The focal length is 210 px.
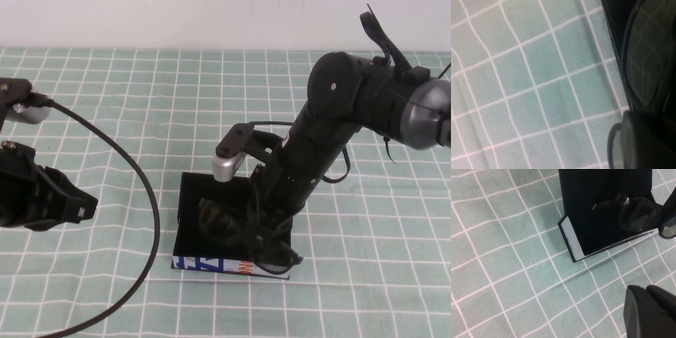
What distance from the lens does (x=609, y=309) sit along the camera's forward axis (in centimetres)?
32.2

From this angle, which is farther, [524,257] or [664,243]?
[664,243]

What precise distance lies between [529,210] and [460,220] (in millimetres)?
96

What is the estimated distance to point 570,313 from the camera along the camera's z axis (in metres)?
0.300

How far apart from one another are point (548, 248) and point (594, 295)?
3.91 inches

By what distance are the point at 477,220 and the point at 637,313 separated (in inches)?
10.62

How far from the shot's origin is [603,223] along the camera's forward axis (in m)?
0.300

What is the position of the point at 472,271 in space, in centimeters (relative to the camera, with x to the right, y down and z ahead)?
(-11.8, 2.0, 28.0)

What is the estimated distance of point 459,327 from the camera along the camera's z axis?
0.265 meters

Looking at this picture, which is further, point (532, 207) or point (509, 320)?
point (532, 207)

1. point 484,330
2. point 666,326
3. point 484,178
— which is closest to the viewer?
point 666,326

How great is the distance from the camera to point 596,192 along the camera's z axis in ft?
0.946

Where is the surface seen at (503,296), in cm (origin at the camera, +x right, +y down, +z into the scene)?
(-7.8, 5.4, 28.4)

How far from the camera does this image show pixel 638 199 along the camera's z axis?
243 mm

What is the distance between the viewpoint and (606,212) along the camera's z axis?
300 millimetres

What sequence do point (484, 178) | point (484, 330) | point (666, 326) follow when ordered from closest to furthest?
point (666, 326) → point (484, 330) → point (484, 178)

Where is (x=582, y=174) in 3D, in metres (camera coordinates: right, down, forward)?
(0.026, -0.103, 0.270)

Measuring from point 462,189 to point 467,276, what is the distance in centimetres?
12.2

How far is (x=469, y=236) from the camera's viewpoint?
11.36 inches

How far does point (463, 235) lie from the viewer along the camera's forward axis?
28.7cm

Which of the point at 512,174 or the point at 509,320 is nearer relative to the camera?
the point at 509,320

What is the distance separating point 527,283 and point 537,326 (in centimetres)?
5.9

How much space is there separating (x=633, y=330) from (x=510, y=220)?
272 millimetres
